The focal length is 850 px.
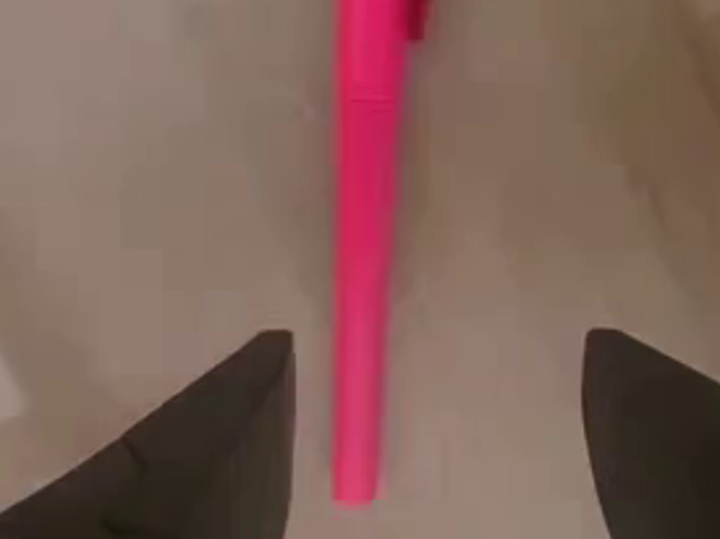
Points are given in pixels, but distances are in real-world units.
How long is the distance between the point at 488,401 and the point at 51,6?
0.348ft

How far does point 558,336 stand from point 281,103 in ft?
0.219

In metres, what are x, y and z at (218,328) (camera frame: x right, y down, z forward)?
(-0.026, 0.011, 0.158)

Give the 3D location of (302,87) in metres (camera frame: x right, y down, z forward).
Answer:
(-0.010, -0.032, 0.146)

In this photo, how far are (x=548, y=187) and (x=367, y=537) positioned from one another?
0.254ft

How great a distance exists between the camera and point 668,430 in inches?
3.20

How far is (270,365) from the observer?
3.68 inches

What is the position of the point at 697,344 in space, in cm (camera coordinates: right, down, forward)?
(6.4, 1.4, 16.0)

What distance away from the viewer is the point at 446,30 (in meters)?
0.144

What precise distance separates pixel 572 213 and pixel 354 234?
4.0 cm

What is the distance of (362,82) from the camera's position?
0.139 metres

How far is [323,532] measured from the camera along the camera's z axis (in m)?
0.170

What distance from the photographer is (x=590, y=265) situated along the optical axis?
0.156m

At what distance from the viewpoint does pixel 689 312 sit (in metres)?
0.158

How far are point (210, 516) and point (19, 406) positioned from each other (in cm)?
10.8

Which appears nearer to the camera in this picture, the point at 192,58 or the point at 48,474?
the point at 192,58

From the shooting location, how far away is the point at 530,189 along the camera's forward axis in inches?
5.99

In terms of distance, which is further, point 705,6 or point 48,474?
point 48,474

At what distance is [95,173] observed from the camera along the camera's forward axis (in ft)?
0.491

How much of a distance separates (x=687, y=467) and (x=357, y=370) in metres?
0.081
